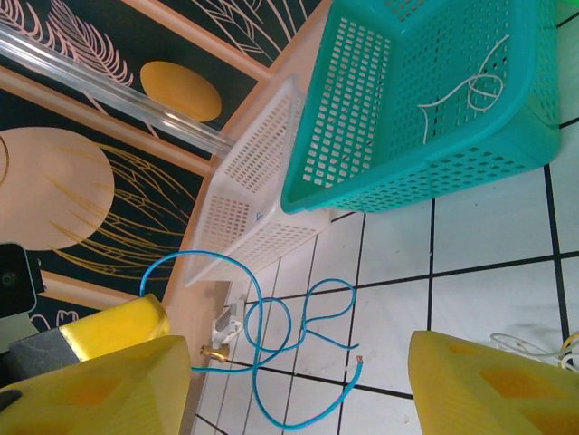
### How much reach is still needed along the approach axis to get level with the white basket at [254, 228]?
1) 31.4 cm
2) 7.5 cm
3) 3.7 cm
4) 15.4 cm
1

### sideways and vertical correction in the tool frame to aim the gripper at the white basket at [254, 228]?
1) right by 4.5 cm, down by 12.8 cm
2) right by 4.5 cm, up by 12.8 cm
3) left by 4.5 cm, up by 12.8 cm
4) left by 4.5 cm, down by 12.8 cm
4

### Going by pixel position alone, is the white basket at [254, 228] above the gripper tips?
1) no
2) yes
2

